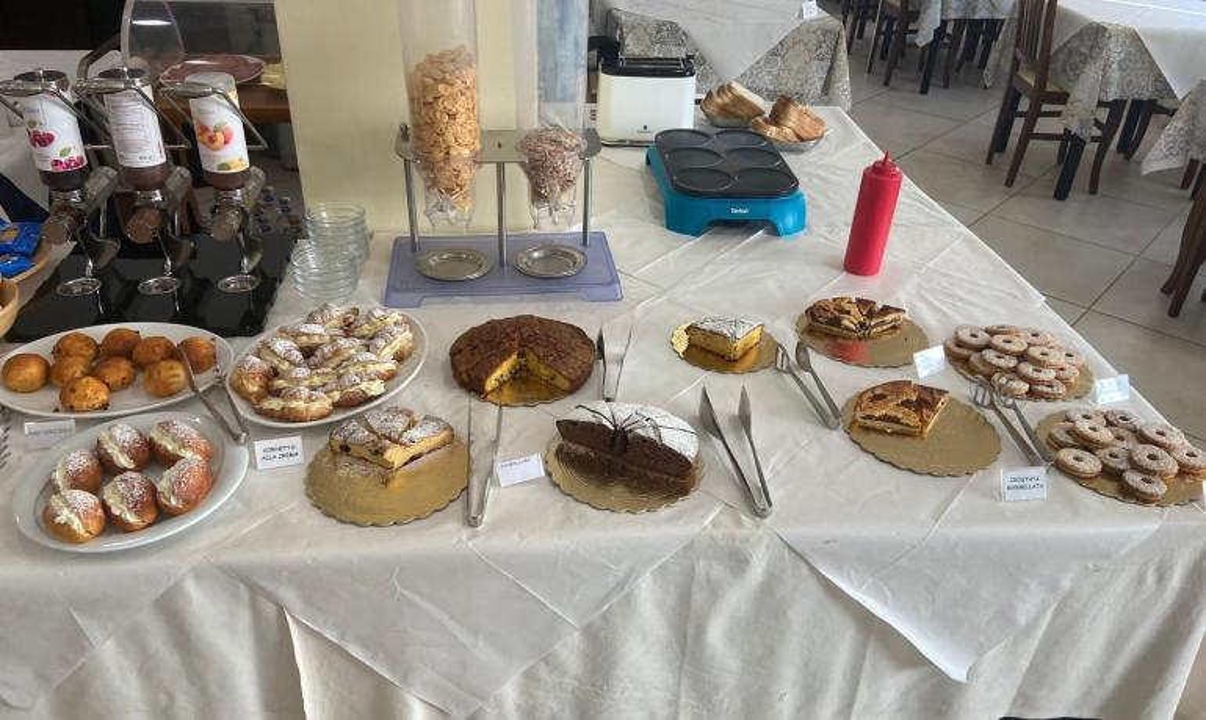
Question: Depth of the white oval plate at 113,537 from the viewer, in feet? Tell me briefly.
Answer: It's about 5.3 feet away.

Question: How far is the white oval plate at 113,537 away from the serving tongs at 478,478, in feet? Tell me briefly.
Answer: approx 1.7 feet

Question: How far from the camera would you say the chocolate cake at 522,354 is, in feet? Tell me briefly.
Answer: Around 6.6 feet.

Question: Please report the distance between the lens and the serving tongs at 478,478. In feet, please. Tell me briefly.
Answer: Close to 5.8 feet.

